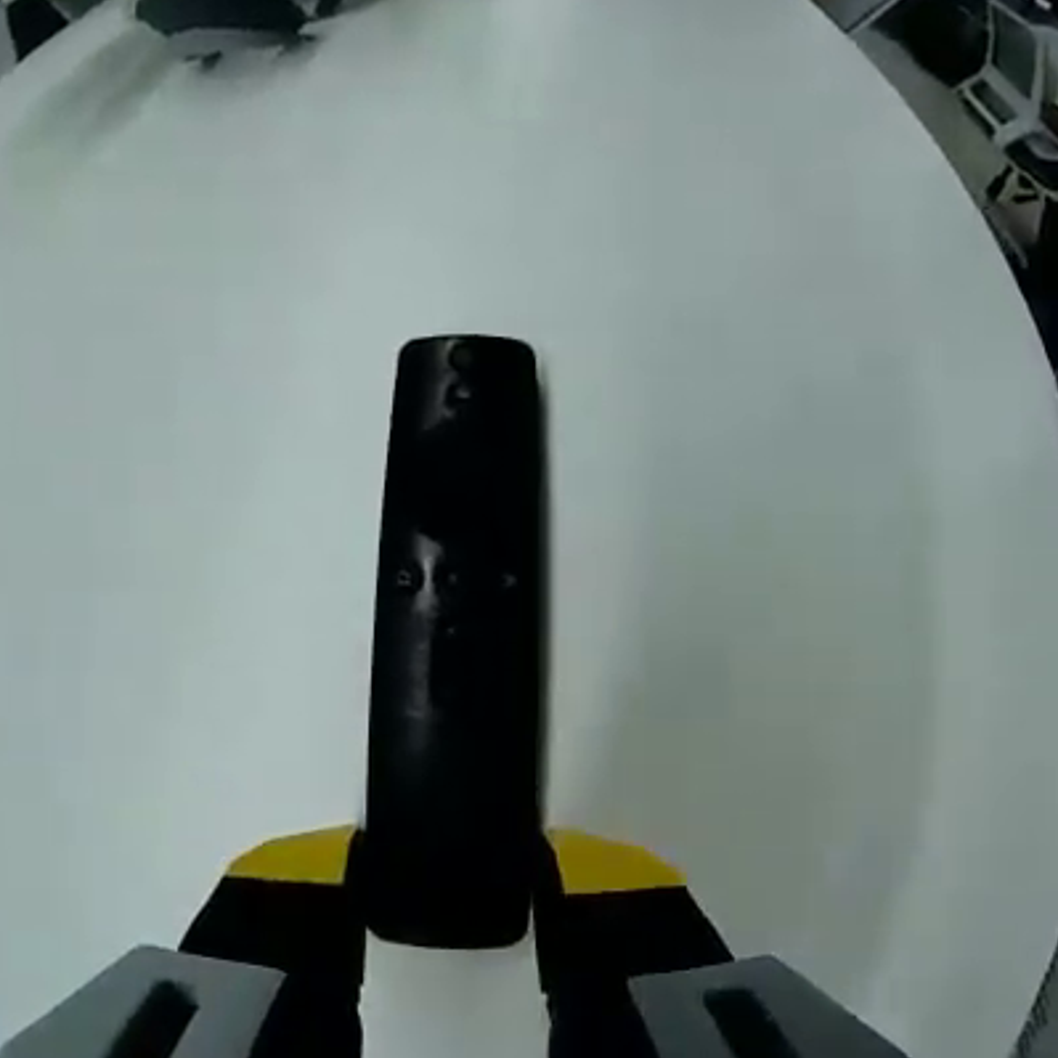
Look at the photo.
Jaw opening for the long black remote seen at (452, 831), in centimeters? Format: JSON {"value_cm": 3.6}
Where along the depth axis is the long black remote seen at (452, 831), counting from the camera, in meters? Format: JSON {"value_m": 0.106}
